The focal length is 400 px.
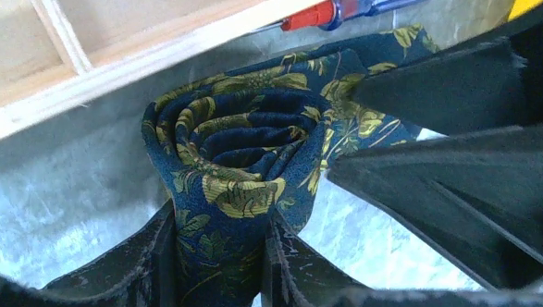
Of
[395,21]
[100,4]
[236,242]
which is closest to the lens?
[236,242]

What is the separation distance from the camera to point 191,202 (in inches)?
4.49

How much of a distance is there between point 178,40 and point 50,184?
8.4 cm

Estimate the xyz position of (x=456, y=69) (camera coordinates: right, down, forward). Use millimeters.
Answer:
(81, -37, 182)

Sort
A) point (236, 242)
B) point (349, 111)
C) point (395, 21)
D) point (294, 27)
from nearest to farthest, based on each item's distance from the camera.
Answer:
point (236, 242)
point (294, 27)
point (349, 111)
point (395, 21)

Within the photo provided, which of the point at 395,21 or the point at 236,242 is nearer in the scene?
the point at 236,242

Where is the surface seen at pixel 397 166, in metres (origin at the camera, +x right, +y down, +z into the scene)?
(0.045, 0.005, 0.147)

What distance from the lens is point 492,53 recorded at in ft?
0.57

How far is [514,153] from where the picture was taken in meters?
0.12

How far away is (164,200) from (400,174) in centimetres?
9.9

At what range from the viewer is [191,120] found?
143 mm

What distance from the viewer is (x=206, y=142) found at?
0.456 feet

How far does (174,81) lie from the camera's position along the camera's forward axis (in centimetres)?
16.5

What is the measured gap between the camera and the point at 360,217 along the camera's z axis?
248 mm

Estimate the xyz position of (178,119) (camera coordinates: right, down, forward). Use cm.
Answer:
(-3.3, -1.2, 14.0)

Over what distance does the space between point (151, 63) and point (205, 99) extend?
0.156 ft

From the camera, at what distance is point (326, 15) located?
178 millimetres

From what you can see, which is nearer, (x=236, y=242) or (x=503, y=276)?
(x=236, y=242)

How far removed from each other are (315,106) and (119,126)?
0.08 metres

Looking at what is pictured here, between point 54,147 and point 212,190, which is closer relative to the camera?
point 212,190

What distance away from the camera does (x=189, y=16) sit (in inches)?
6.18

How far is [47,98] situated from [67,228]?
0.264 feet

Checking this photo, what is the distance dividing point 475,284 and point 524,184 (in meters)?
0.25
